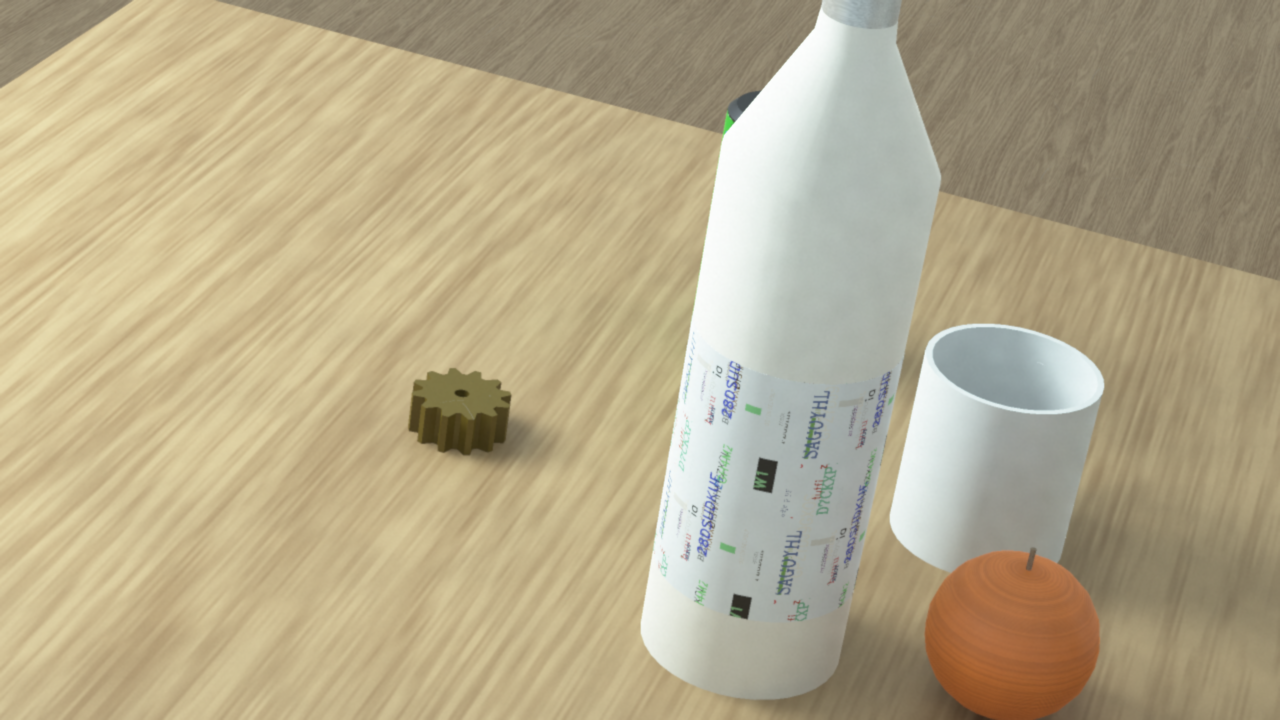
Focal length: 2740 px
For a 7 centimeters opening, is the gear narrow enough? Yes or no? yes
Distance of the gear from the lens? approx. 130 centimeters
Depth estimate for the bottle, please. approx. 108 centimeters
